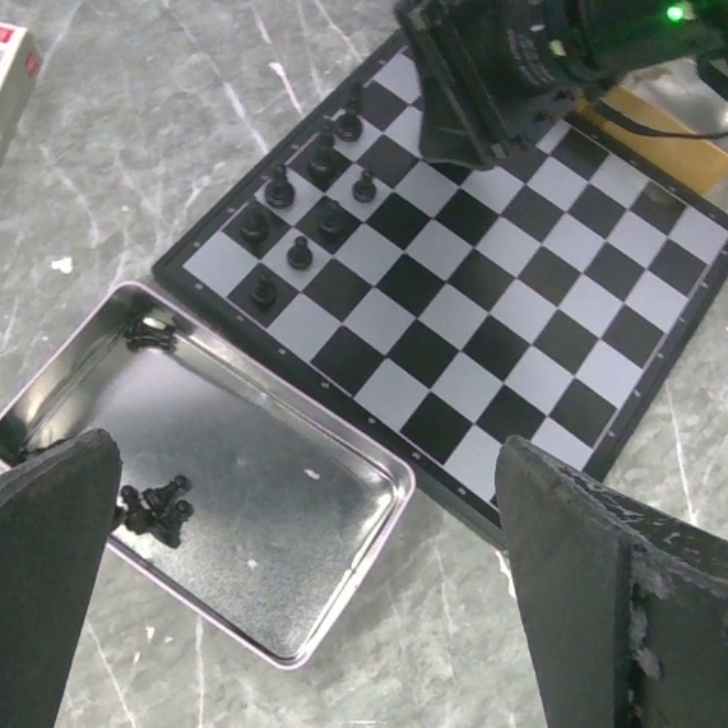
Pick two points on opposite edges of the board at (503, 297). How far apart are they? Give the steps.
Physical size ≈ 28.1 cm
Endpoints: (291, 134), (646, 406)
Size in the image = sqrt((646 - 291)^2 + (406 - 134)^2) = 447 px
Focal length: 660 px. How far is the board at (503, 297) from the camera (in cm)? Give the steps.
Depth = focal length * physical size / size in the image = 660 * 28.1 / 447 = 41.5 cm
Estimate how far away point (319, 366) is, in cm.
38.0
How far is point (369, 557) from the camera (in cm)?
32.0
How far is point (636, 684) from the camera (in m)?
0.081
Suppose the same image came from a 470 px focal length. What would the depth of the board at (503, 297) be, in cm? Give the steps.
Depth = focal length * physical size / size in the image = 470 * 28.1 / 447 = 29.5 cm
